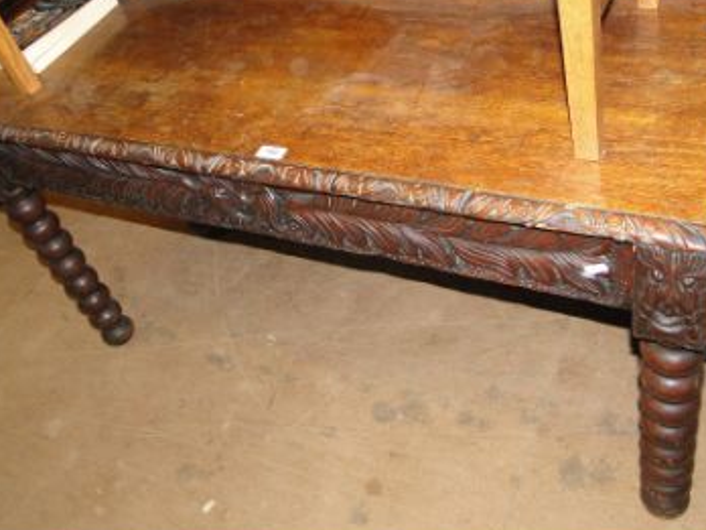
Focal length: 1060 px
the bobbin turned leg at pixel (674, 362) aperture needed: 0.11 meters
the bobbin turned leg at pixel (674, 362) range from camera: 1.86 meters
